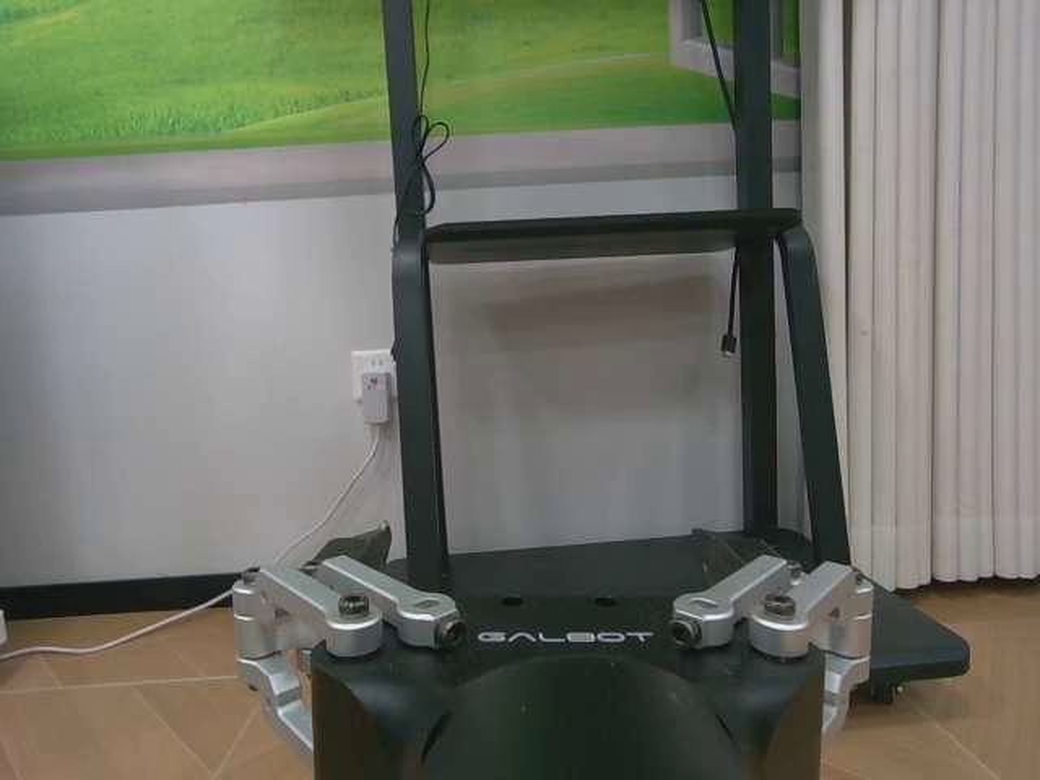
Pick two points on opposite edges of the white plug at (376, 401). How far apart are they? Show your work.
Physical size ≈ 8.4 cm
Edge pixels: (376, 372), (376, 423)
Apparent size = 423 - 372 = 51 px
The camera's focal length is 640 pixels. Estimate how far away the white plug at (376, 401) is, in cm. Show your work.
Distance = focal length × physical size / apparent size = 640 × 8.4 / 51 = 105.4 cm
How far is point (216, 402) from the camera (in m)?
1.083
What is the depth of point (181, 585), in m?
1.107
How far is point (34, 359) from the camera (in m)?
1.064
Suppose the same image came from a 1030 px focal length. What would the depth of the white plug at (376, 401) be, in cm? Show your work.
Distance = focal length × physical size / apparent size = 1030 × 8.4 / 51 = 169.6 cm
